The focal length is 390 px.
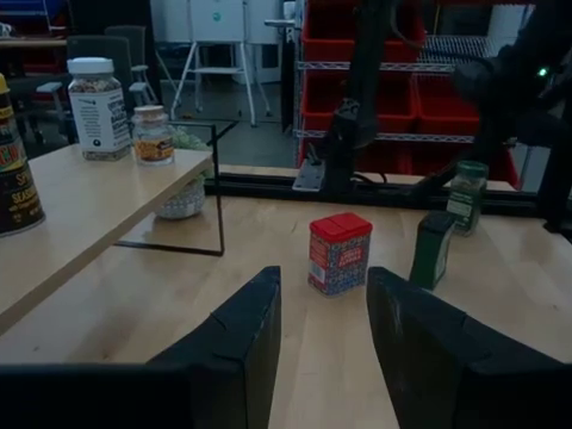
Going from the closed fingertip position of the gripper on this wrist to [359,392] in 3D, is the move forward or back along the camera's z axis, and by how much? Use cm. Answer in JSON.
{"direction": "forward", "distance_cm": 22.2}

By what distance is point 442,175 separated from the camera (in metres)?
0.656

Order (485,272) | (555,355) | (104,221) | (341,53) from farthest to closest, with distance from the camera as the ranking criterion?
(341,53) → (485,272) → (555,355) → (104,221)

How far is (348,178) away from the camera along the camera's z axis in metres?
0.690

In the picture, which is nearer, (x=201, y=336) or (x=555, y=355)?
(x=201, y=336)

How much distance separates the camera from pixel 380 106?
6.598 ft

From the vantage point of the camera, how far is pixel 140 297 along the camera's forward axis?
17.81 inches

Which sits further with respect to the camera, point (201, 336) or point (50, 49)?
point (50, 49)

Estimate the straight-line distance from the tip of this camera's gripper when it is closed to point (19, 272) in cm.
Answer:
21.5

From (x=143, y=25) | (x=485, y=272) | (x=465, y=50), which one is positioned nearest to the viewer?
(x=485, y=272)

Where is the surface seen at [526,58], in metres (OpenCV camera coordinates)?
(0.279, -0.181, 0.441)

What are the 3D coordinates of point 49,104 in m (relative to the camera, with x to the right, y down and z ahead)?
(-2.130, -0.993, 3.477)

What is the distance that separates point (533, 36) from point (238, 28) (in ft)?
16.006

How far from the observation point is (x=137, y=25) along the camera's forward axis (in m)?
3.711

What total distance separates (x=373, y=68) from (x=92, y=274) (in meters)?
0.503

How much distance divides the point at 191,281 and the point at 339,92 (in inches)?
68.04

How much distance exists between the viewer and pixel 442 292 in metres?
0.461

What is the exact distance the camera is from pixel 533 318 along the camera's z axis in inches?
16.48

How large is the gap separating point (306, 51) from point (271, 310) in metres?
1.851

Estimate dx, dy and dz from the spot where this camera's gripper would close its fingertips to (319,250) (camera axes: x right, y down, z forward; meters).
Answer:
(0.027, 0.021, 0.330)

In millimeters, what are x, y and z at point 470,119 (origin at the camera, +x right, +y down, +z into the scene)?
(867, -446, 1799)

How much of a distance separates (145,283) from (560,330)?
0.473m

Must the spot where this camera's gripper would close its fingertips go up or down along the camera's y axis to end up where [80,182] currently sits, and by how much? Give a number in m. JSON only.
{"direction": "up", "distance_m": 0.051}

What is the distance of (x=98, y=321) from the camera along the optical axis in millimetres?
413

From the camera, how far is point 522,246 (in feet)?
1.856

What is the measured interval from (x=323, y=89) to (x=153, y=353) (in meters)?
1.850
